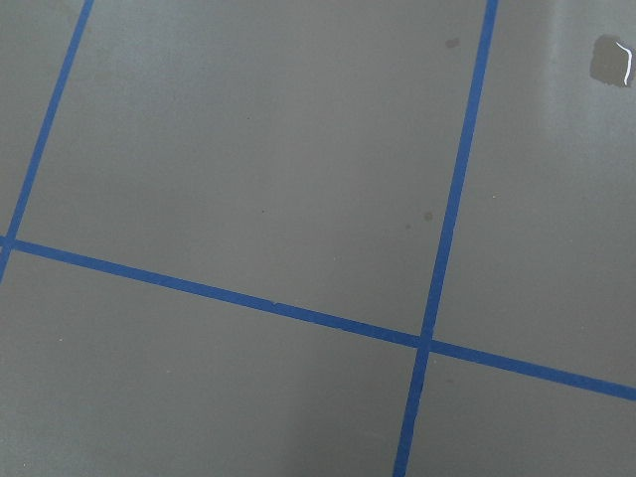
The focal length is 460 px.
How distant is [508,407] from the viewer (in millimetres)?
372

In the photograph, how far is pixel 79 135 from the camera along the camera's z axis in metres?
0.452

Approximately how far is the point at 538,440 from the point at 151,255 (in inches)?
14.33

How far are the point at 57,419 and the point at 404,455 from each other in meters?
0.307

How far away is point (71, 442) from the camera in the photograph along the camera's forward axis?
0.408m

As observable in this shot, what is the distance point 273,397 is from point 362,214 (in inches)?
6.92

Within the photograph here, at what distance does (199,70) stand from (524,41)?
0.304m

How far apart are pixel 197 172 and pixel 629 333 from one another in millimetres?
395

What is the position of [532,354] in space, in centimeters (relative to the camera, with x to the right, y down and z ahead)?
(17.5, 9.3, 37.6)

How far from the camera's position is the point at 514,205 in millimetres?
396

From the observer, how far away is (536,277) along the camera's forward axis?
38.5cm

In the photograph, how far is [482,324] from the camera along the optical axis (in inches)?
15.12

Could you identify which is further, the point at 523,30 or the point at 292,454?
the point at 523,30

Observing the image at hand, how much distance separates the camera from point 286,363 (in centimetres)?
39.7

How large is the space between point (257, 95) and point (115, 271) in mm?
211

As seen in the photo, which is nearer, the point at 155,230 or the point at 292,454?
the point at 292,454

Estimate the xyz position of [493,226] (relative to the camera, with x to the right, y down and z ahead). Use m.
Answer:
(0.150, -0.012, 0.395)

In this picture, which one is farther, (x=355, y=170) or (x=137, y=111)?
(x=137, y=111)

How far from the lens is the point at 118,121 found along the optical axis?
0.450m

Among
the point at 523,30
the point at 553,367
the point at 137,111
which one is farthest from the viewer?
the point at 137,111

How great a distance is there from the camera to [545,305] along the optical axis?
381 mm

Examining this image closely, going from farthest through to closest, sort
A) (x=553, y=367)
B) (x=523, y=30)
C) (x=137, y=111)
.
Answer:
(x=137, y=111)
(x=523, y=30)
(x=553, y=367)

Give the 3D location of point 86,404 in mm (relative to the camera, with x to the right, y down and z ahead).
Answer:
(-207, 147, 411)
